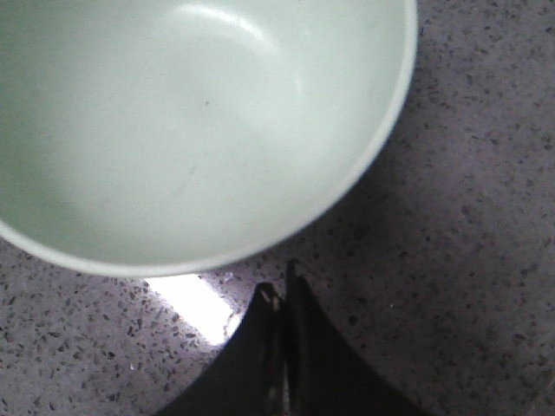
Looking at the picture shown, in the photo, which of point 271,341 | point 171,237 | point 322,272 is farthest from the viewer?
point 322,272

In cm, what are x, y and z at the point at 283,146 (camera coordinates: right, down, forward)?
(0.3, -1.9, 15.5)

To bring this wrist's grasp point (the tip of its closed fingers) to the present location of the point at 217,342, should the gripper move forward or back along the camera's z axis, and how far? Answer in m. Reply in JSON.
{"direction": "forward", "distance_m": 0.034}

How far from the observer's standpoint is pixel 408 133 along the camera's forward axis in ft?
0.535

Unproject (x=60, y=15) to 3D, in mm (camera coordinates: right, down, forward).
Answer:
(-73, -62, 146)

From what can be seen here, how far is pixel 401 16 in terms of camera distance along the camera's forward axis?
0.106 m

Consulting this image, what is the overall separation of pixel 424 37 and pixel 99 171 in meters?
0.134

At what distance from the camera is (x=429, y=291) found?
152 mm

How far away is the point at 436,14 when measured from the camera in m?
0.172

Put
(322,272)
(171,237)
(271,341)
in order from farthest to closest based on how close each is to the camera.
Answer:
(322,272)
(171,237)
(271,341)

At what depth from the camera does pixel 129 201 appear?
145 millimetres

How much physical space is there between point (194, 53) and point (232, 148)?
42mm

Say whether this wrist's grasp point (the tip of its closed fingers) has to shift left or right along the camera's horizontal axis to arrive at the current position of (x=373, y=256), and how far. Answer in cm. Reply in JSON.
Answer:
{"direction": "right", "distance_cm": 3.3}

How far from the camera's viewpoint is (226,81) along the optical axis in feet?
0.534

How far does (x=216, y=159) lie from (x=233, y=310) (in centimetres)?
5.5

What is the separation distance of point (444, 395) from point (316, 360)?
9.3 centimetres

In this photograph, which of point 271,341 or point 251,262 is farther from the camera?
point 251,262

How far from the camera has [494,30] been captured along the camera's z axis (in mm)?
170

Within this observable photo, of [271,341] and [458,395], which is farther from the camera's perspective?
[458,395]

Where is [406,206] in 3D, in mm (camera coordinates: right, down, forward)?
(48, 3, 158)

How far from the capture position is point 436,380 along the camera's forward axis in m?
0.146

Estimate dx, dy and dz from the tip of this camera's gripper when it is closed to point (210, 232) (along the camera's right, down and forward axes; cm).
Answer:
(-2.3, -2.1, 1.8)

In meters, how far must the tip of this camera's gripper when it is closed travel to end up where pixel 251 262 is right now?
0.041

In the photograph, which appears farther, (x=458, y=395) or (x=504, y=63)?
(x=504, y=63)

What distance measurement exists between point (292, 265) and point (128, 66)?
97 mm

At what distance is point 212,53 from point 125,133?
4.6 cm

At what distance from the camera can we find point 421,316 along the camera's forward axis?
15.0 centimetres
